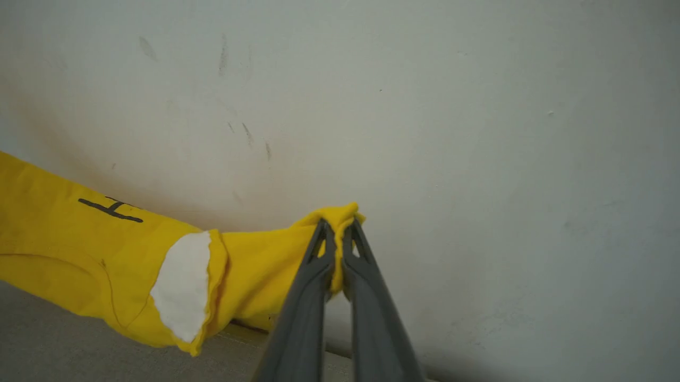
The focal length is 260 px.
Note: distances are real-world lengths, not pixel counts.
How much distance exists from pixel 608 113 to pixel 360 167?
0.167 metres

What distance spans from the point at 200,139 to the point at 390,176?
16.8 centimetres

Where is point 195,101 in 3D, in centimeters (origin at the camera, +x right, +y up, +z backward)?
(-11.4, 7.1, -20.9)

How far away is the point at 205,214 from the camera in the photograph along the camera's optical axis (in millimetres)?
284

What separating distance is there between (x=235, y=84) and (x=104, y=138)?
0.164 metres

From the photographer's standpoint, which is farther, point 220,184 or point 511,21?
point 220,184

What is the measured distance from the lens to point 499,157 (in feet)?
0.622

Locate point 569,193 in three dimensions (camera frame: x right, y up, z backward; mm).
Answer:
(177, -3, -194)

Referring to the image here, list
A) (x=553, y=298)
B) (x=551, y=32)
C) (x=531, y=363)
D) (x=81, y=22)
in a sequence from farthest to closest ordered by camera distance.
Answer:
(x=531, y=363) > (x=553, y=298) > (x=81, y=22) > (x=551, y=32)

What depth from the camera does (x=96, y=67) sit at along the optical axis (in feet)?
0.679

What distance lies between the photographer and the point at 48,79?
0.223 metres

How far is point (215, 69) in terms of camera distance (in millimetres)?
191

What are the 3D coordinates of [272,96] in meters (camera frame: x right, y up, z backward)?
(-0.049, 0.069, -0.195)

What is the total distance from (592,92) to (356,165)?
16.0cm

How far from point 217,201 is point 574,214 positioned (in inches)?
12.61

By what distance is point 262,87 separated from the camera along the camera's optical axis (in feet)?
0.632

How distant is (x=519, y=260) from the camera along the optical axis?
23.9 cm

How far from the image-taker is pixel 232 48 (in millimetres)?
181

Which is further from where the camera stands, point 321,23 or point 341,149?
point 341,149

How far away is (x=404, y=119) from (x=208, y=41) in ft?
0.487

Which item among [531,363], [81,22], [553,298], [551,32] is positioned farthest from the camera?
[531,363]

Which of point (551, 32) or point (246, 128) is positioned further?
point (246, 128)

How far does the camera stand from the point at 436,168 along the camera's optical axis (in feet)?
0.668
